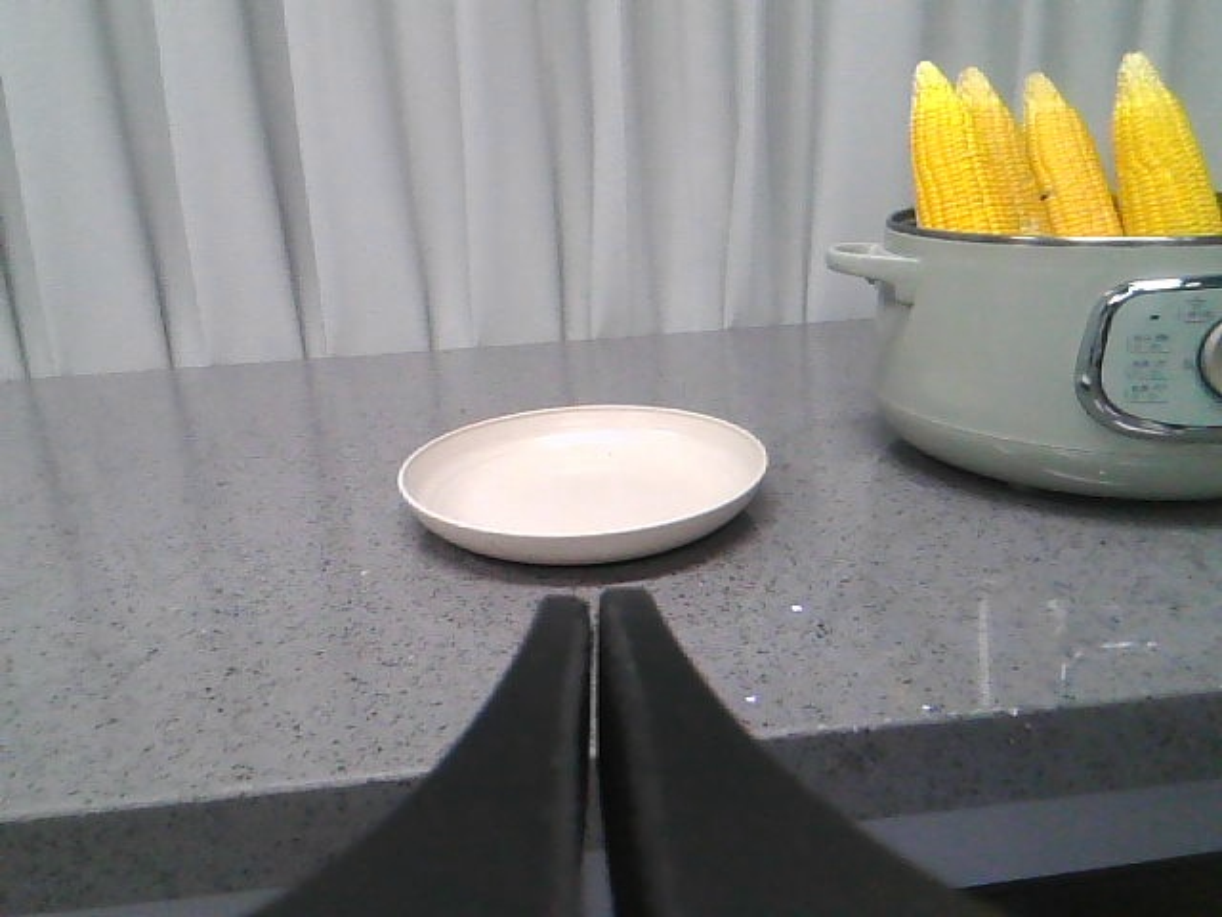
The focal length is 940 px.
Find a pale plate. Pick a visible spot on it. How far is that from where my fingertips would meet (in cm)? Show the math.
Where the fingertips would meet: pixel (592, 654), depth ≈ 12.0 cm
Pale plate: pixel (592, 482), depth ≈ 53.9 cm
Ahead = object depth − fingertip depth = 53.9 − 12.0 = 41.9 cm
Right of the fingertips ≈ 0.1 cm
Down from the fingertips ≈ 0.7 cm
Total distance = √(ahead² + right² + down²) = √(41.9² + 0.1² + 0.7²) = 41.9 cm
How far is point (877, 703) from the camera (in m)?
0.337
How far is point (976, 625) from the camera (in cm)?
38.3
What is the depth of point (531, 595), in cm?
42.7
